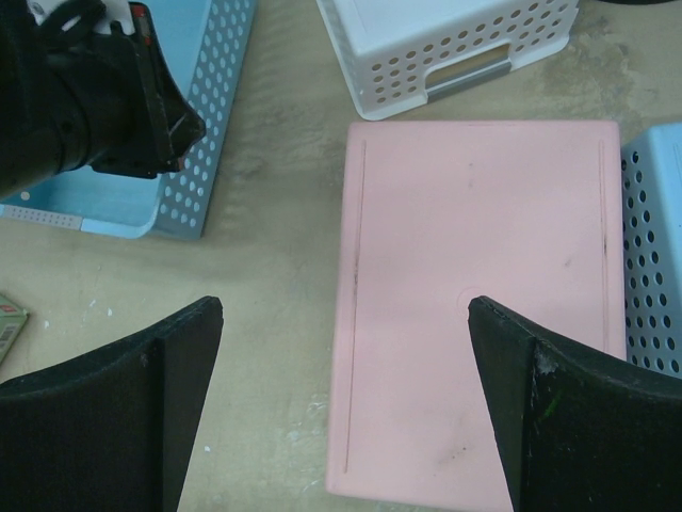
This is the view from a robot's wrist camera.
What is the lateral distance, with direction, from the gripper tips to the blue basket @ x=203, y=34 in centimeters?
left 12.4cm
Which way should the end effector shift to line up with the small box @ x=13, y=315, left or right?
left
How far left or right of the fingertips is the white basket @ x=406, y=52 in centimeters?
right 4.8cm
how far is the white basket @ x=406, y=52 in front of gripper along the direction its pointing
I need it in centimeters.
about 25.5cm
